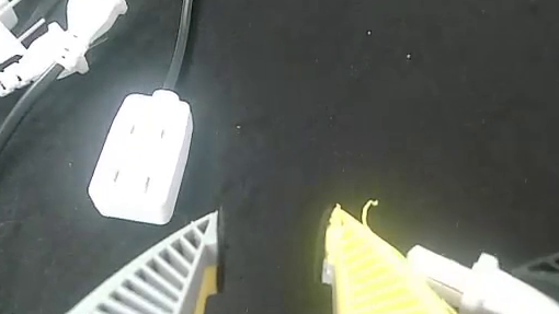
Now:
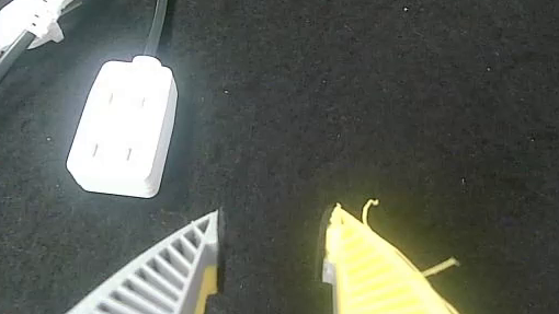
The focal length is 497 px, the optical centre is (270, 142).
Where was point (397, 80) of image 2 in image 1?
[400, 120]
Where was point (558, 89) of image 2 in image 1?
[552, 134]
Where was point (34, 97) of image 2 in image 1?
[59, 125]
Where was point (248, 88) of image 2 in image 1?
[259, 122]
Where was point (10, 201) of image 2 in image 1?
[31, 222]
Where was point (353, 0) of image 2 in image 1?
[360, 44]
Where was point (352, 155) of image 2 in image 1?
[356, 190]
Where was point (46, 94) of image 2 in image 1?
[70, 122]
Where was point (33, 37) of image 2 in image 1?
[62, 69]
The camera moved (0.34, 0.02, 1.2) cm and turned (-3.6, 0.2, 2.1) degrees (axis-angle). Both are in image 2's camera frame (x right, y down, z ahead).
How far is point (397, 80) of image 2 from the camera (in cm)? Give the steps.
Same point in image 1: (400, 120)
Lens distortion: small
Without the rotation = (400, 120) rotated by (3.6, -0.2, -2.1) degrees = (397, 84)
Parallax in y = 84 - 80 = 4 px, too small to triangulate
Depth ~ 21.3 cm
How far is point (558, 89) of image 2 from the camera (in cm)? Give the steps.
Same point in image 1: (552, 134)
Lens distortion: small
Without the rotation = (552, 134) rotated by (3.6, -0.2, -2.1) degrees = (550, 92)
Parallax in x = 550 - 558 = -8 px, too small to triangulate
Depth ~ 21.3 cm
